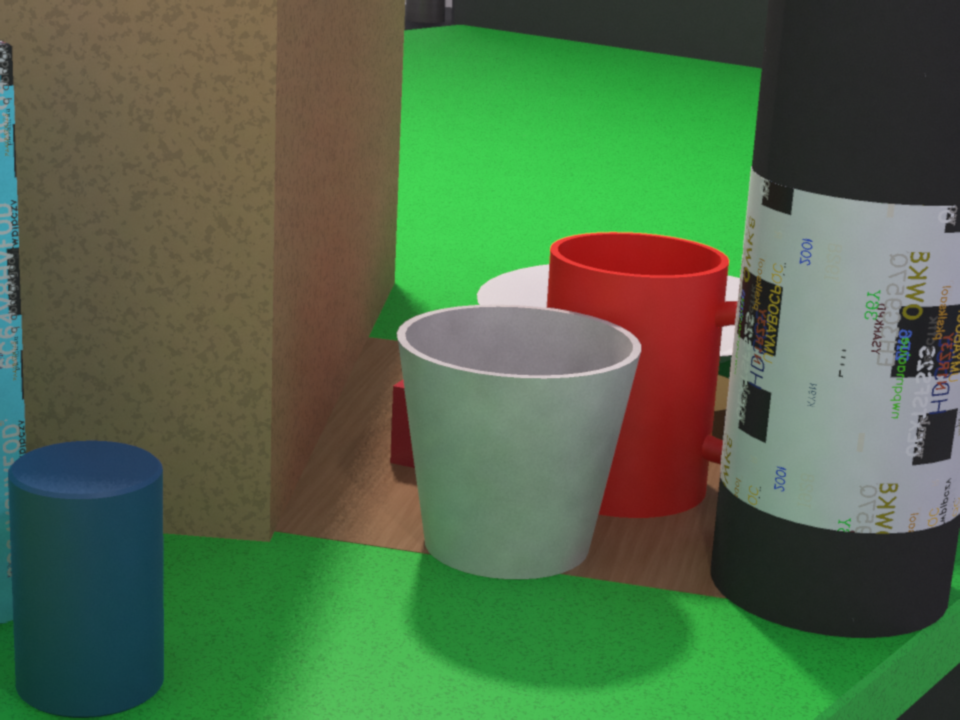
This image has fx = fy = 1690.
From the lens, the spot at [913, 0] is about 0.526 m away.
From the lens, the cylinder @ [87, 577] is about 0.501 m away.
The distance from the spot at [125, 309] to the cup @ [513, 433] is 0.151 m.
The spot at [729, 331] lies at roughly 0.930 m from the camera.
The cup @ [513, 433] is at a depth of 0.596 m.
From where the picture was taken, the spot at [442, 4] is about 2.553 m away.
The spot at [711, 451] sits 0.691 m from the camera.
